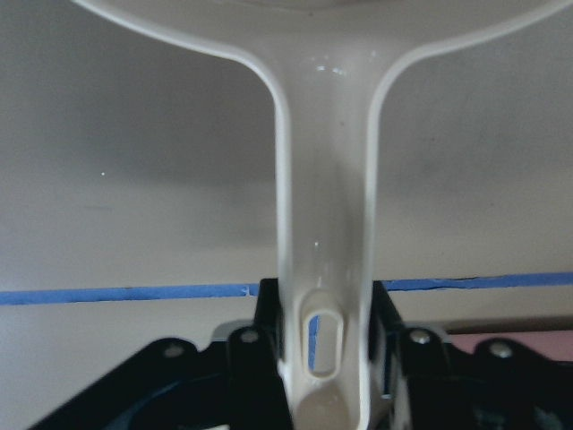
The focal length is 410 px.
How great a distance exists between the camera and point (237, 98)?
189mm

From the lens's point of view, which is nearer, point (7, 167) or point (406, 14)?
point (406, 14)

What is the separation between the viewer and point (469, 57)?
18.8 centimetres

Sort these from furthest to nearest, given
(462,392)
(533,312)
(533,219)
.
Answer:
(533,312) > (533,219) > (462,392)

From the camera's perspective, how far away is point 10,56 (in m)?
0.173

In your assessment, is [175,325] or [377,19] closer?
[377,19]

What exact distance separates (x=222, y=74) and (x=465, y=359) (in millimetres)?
147

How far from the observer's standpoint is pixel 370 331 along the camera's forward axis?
0.137 m

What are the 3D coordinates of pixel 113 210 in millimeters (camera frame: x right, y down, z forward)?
(-90, -2, 209)

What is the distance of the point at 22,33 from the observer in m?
0.170

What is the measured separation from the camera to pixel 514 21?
0.158 m

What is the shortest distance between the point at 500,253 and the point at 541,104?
8.6cm

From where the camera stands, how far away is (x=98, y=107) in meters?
0.186

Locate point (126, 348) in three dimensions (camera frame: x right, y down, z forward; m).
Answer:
(-0.100, 0.082, 0.253)

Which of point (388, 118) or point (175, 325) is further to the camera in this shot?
point (175, 325)

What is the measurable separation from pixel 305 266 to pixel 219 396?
0.071m

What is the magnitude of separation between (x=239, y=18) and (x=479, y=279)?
0.197 metres

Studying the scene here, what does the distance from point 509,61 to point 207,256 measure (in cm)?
17.7

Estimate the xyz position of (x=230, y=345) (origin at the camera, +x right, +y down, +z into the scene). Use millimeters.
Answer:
(-15, 33, 104)

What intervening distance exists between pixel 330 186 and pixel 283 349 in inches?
2.43

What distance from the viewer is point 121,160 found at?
0.649ft

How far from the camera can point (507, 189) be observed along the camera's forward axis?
22.1 cm

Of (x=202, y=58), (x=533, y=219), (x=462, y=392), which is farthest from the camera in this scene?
(x=533, y=219)
